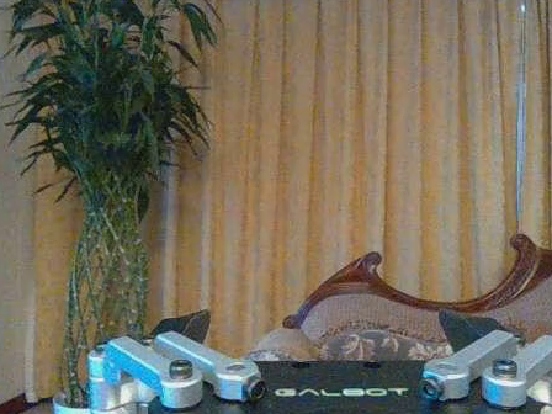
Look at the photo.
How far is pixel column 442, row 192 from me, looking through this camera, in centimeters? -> It's about 231.9 cm away.
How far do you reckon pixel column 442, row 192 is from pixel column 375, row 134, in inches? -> 17.2 in
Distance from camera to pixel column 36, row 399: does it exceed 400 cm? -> Nope
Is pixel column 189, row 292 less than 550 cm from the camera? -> Yep
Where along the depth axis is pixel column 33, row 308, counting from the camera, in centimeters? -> Around 266.0 cm.
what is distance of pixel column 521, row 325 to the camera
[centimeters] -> Somewhere near 164.9 cm.
